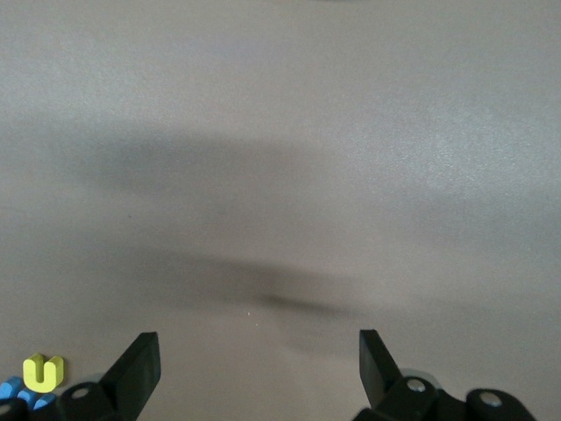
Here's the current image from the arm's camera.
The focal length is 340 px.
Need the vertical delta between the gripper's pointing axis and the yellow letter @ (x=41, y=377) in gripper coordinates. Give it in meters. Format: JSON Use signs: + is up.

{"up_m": -0.064}

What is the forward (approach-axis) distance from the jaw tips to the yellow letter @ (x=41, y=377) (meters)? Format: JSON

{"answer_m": 0.066}

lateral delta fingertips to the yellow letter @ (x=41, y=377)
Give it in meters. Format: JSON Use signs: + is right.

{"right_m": -0.157}

